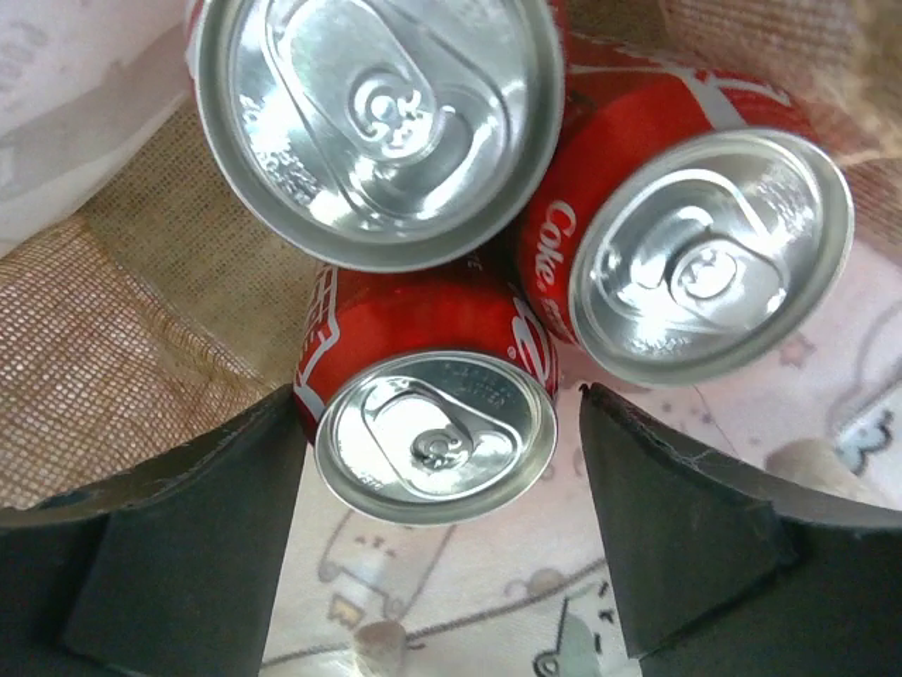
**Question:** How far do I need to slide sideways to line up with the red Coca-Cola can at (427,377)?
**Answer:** 0.1 inches left

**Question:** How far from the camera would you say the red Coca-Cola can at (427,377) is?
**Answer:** 4.3 inches

